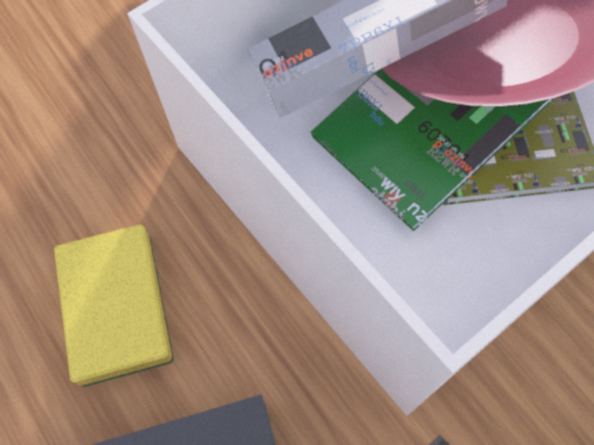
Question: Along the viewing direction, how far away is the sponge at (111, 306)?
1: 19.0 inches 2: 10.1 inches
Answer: 1

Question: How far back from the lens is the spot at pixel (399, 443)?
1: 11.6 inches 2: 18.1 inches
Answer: 2

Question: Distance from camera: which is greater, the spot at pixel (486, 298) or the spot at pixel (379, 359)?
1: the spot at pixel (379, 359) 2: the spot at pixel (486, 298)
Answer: 2

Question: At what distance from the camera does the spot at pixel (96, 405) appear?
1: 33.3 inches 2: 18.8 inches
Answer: 2

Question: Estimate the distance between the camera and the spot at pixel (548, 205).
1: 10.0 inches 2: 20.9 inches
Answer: 2

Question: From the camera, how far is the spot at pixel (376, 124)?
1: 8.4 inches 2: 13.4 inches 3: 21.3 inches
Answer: 3

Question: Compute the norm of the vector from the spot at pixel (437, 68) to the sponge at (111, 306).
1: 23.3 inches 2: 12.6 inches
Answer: 2

